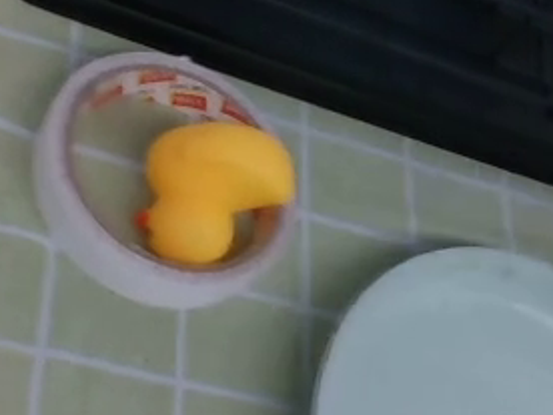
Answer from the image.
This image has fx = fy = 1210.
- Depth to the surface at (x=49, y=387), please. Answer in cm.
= 38.3
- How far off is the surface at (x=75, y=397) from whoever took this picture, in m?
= 0.385
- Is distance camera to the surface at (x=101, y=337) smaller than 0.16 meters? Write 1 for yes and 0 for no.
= 0
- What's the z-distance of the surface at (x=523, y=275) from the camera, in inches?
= 20.3
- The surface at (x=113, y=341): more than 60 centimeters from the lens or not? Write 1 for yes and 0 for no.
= 0
